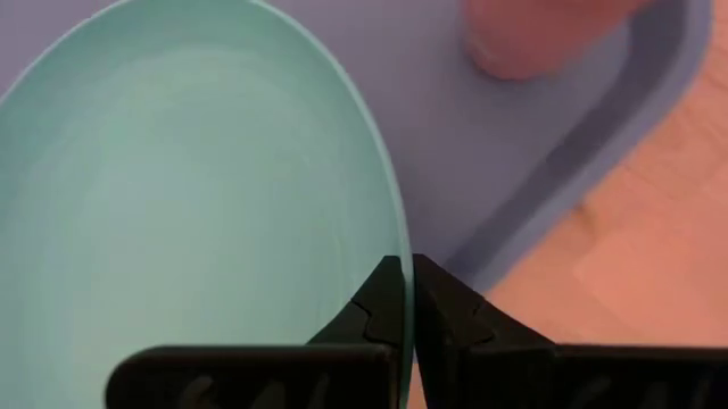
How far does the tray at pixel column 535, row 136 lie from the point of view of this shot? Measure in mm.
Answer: Roughly 186mm
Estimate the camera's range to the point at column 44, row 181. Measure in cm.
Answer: Roughly 16.1cm
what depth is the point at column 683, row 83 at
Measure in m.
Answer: Roughly 0.156m
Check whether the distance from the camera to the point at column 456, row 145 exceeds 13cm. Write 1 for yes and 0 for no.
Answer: 1
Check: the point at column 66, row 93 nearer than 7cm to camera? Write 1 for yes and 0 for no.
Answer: 0
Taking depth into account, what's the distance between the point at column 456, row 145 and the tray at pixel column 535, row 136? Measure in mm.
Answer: Roughly 39mm
